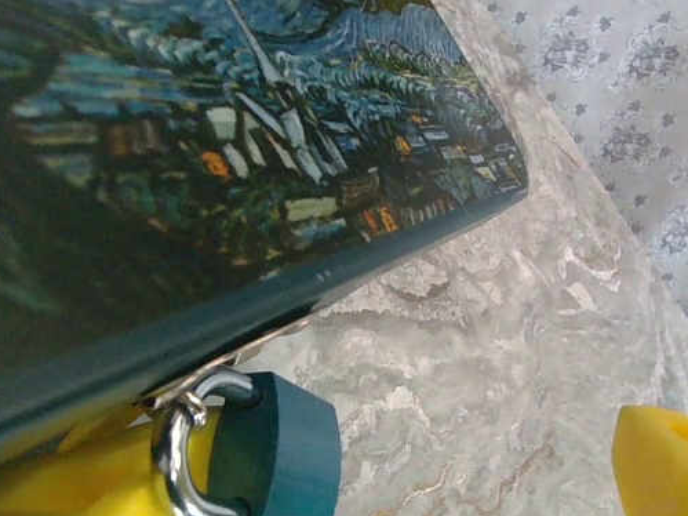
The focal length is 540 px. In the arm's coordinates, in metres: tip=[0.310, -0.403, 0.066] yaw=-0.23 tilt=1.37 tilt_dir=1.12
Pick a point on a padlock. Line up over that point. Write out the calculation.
Padlock: pixel (268, 473)
Where the gripper would land: (258, 508)
Error right in the image: about -0.025 m
Error up in the image: about -0.013 m (as if seen from straight overhead; perspective puts the point's pixel above the landing spot)
Image right, in the arm's axes = (cos(yaw), sin(yaw)) = (cos(-0.23), sin(-0.23)) = (0.974, -0.228)
Image up, in the arm's axes = (-sin(yaw), cos(yaw)) = (0.228, 0.974)
Move = error right * image right + error up * image up = -0.025 * (0.974, -0.228) + (-0.013) * (0.228, 0.974) = (-0.027, -0.007) m
New position = tip + move = (0.310, -0.403) + (-0.027, -0.007) = (0.283, -0.410) m
Length of the move = sqrt((-0.027)^2 + (-0.007)^2) = 0.028 m
Lined up to begin with (within 0.02 m)? 0.028 >= 0.02, so no
